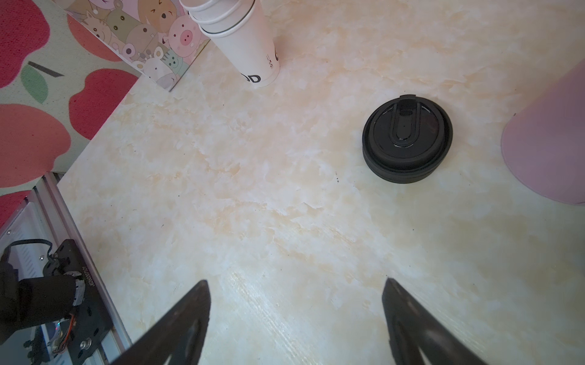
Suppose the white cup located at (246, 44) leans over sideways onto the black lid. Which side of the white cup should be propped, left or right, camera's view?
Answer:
right
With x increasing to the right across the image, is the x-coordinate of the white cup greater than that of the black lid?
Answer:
no
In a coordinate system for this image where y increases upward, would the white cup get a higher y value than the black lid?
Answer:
yes
